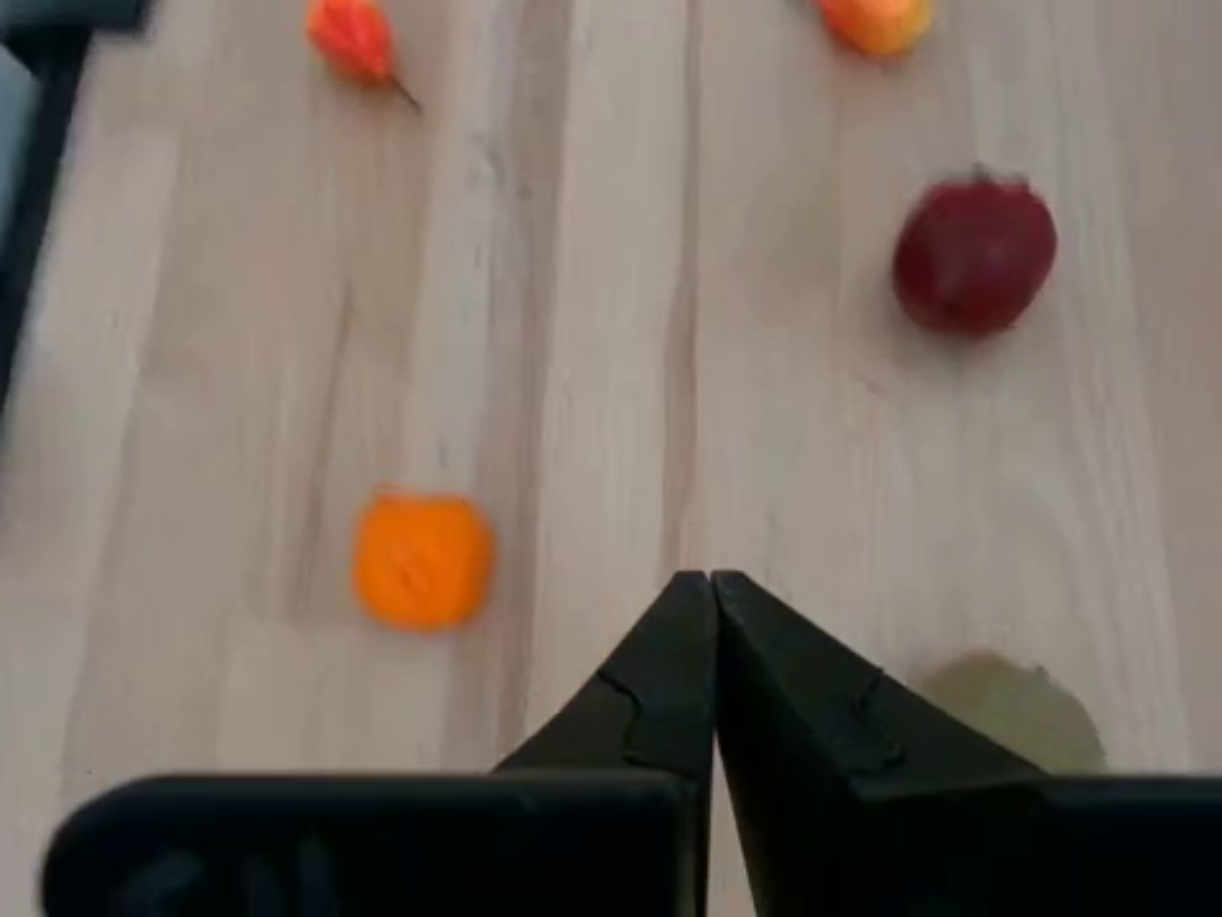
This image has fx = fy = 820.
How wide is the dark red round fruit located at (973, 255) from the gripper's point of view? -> 1.6 inches.
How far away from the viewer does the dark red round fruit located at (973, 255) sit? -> 9.0 inches.
